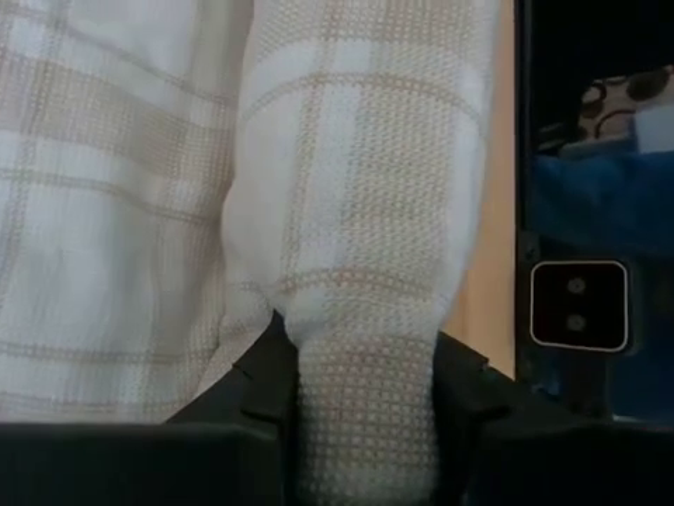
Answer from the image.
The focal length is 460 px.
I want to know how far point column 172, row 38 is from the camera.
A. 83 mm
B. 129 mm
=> B
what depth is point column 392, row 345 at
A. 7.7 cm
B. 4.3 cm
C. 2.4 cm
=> A
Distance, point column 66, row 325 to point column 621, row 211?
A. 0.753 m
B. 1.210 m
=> A
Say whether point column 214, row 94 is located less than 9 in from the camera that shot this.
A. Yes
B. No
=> A
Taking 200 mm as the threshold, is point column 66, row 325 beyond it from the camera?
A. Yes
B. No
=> B
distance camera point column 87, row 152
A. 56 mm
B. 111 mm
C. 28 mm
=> B
